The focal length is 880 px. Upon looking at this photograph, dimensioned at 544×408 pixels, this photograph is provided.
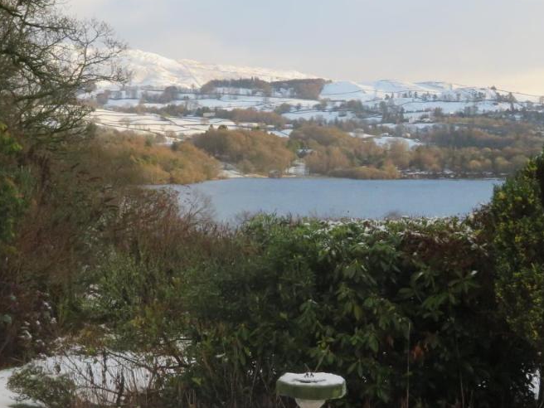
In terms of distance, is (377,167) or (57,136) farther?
(377,167)

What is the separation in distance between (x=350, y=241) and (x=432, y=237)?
2.98ft

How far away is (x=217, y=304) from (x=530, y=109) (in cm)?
2787

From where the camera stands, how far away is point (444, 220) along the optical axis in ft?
34.0

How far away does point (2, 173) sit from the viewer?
1236 cm

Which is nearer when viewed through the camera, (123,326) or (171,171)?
(123,326)

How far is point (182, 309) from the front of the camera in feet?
35.7

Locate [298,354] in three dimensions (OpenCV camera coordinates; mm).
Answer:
(303, 1691, 9875)

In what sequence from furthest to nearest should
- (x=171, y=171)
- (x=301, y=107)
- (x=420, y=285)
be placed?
(x=301, y=107) > (x=171, y=171) > (x=420, y=285)

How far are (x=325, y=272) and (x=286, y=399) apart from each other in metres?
1.53

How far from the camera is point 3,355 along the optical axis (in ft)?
42.8

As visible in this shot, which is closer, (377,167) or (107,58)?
(107,58)

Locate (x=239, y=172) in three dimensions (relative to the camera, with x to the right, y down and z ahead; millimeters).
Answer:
(-1203, -1156, 32310)

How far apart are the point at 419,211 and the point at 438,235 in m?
3.51

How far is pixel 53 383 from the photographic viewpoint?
10.0 m

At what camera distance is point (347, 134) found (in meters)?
41.1

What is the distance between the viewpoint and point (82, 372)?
1147 cm

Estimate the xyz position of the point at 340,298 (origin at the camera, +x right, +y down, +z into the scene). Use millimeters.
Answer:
(753, 1041, 9763)

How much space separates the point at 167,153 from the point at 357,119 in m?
26.0

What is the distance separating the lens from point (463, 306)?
32.7ft

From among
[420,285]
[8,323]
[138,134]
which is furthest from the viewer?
[138,134]

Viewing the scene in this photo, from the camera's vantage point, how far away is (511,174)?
10.2 m

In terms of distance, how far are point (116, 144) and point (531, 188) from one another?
18546mm
